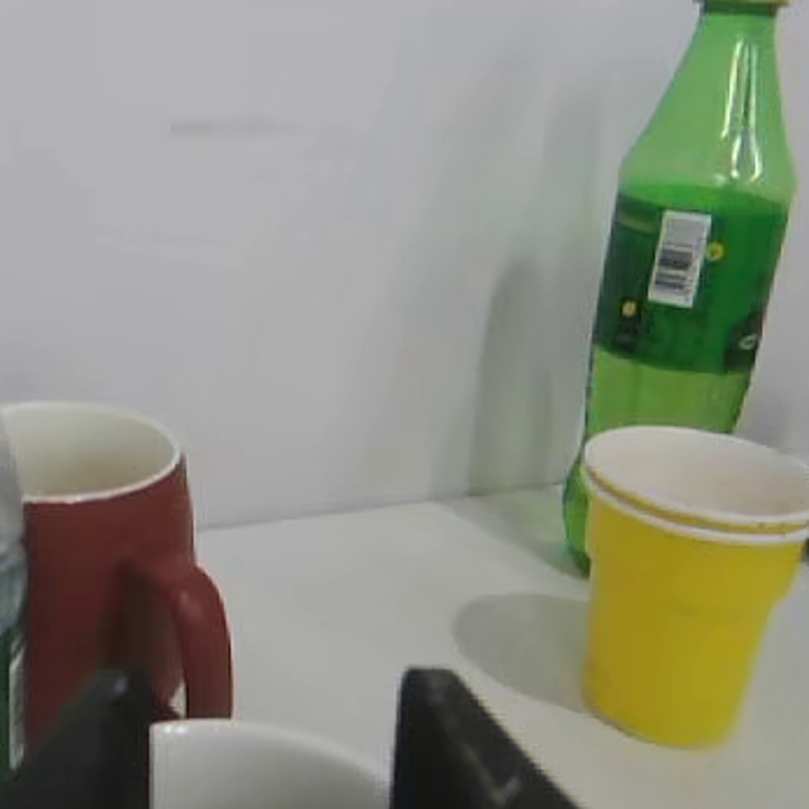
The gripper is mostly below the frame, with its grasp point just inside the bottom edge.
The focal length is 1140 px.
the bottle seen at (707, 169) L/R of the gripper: right
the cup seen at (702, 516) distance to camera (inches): 12.9
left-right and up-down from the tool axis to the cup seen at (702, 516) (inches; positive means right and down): 5.0, 2.4
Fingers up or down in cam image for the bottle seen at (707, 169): up
